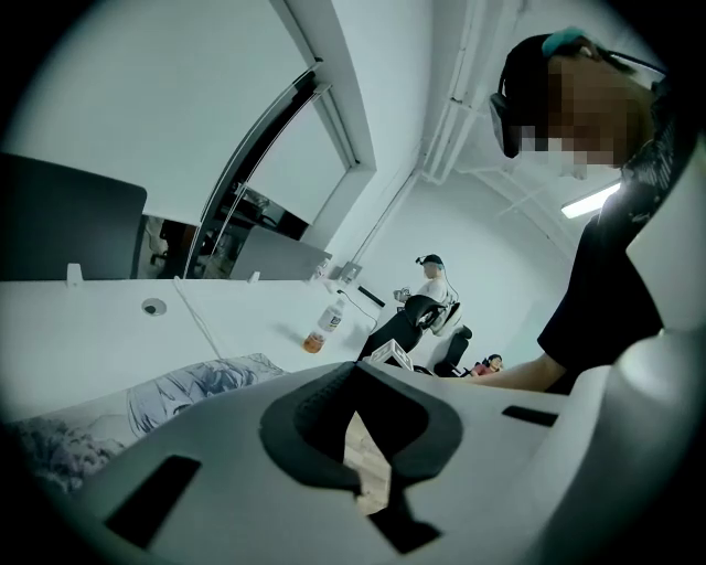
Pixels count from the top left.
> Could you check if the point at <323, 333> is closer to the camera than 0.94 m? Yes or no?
Yes.
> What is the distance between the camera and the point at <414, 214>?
Around 2.40 m.
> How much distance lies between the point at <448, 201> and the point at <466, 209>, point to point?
Around 0.31 m.
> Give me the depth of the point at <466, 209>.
Around 2.23 m.
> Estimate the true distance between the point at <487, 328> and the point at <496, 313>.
Around 0.29 m.
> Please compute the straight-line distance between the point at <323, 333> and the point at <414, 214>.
Around 2.45 m.
